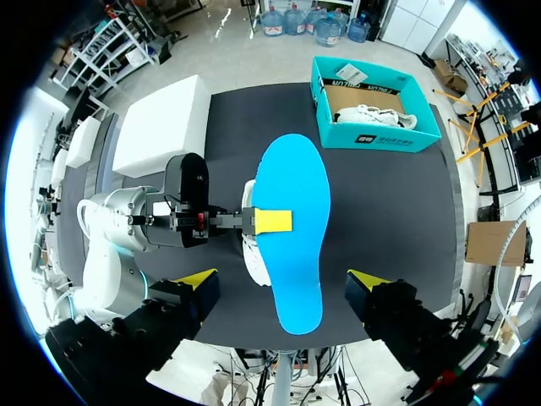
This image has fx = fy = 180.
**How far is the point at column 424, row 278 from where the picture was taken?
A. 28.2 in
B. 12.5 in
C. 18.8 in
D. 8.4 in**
C

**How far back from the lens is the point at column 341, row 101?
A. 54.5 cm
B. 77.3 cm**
A

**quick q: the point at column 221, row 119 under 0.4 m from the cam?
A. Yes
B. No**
B

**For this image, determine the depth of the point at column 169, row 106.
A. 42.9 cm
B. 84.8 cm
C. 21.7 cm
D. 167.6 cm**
A

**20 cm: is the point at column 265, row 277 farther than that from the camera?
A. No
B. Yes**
B

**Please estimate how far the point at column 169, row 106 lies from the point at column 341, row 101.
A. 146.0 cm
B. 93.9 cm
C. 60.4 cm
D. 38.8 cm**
C

